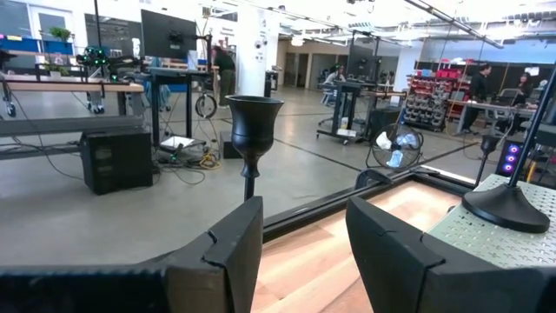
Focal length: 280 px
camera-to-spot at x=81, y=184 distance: 8 feet
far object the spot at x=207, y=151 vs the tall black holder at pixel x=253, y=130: the spot at x=207, y=151
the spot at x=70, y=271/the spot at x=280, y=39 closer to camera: the spot at x=70, y=271
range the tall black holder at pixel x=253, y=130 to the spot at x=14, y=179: 10 feet
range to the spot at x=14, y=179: 8 feet
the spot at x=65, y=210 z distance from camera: 6 feet
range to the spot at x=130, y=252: 5 feet
